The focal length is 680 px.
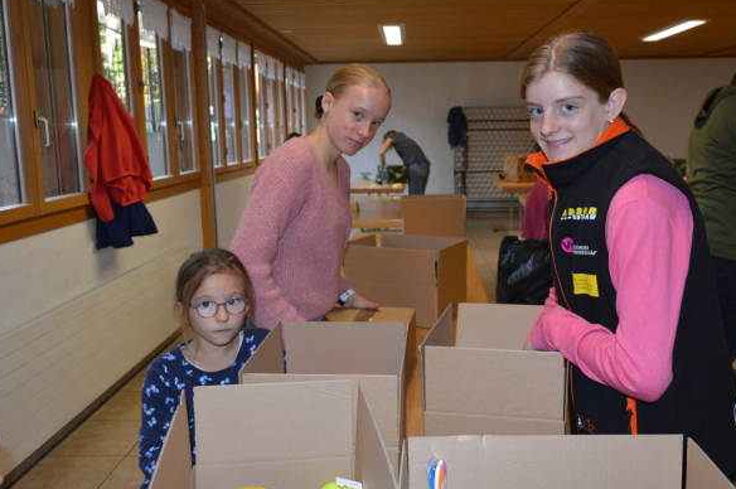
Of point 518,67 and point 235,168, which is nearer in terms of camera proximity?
point 235,168

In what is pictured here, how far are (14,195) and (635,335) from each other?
3.20 metres

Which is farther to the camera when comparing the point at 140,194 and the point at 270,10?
the point at 270,10

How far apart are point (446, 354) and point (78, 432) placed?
2851mm

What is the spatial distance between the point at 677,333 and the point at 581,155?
12.8 inches

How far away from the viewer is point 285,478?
110cm

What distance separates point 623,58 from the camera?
11833 mm

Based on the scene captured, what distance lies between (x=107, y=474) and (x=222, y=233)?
14.0ft

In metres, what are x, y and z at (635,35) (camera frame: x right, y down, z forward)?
(3.56, -2.77, 8.92)

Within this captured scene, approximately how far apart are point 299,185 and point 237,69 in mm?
6843

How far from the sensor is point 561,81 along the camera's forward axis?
44.1 inches

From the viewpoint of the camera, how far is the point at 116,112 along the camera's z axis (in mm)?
3964

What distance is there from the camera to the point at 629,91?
11934mm

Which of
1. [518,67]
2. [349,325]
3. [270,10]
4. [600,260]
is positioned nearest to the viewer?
[600,260]

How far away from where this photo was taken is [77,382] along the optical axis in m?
3.52

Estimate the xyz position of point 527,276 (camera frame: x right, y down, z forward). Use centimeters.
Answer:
(73, 15, 308)

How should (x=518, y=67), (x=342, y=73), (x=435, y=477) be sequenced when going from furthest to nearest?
(x=518, y=67)
(x=342, y=73)
(x=435, y=477)

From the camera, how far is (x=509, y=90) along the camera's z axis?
39.8 ft

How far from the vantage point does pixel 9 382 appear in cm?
291

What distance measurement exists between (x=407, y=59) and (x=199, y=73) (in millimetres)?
6226

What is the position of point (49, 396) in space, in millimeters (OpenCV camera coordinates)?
(-1486, 711, 3248)

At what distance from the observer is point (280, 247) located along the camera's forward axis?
1.86 meters

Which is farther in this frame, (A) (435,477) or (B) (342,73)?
(B) (342,73)
